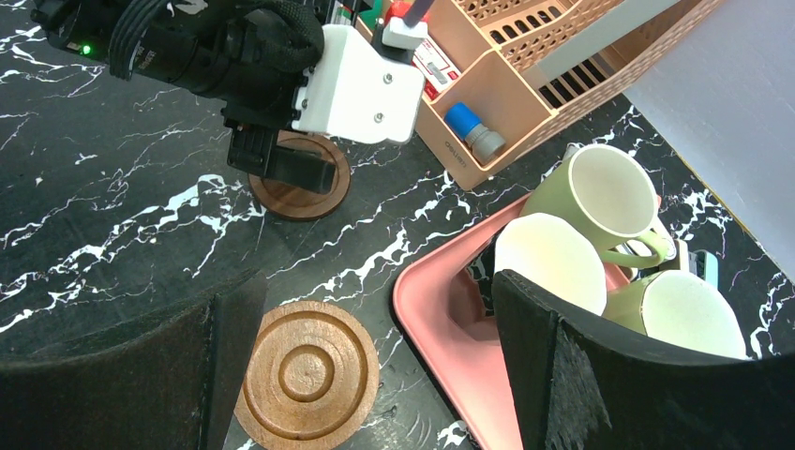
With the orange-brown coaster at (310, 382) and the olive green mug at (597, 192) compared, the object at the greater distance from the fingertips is the olive green mug.
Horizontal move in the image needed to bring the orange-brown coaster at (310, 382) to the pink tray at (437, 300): right.
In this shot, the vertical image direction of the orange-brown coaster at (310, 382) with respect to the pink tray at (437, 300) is down.
